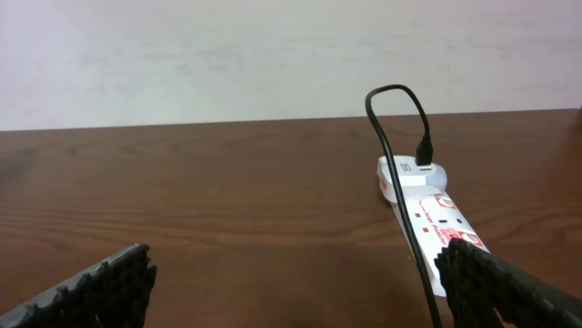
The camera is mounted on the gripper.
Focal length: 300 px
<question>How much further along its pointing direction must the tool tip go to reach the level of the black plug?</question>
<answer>23.6 centimetres.</answer>
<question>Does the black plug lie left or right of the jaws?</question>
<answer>Right.</answer>
